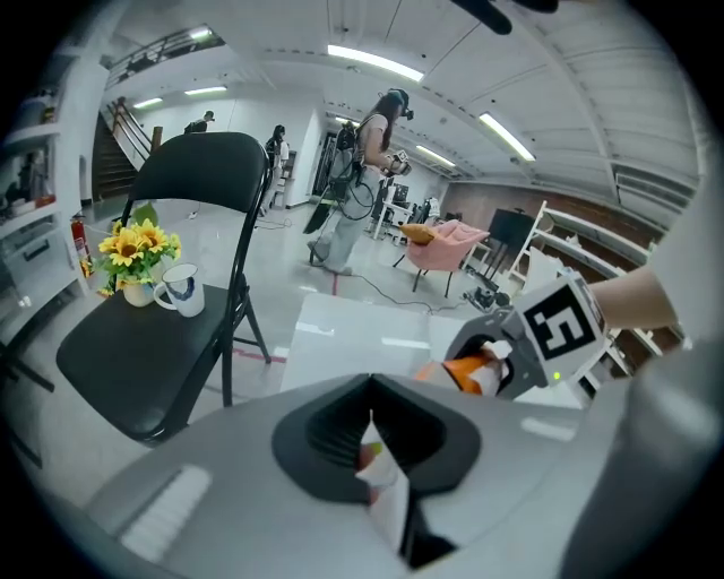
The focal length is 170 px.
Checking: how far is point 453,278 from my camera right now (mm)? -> approx. 2754 mm
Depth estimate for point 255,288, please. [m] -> approx. 1.041 m
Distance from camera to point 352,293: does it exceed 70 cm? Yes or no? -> yes
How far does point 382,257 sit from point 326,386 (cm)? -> approx. 245.4 cm
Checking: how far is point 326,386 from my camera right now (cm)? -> approx. 7.8 cm
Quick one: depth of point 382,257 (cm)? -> approx. 246.9 cm
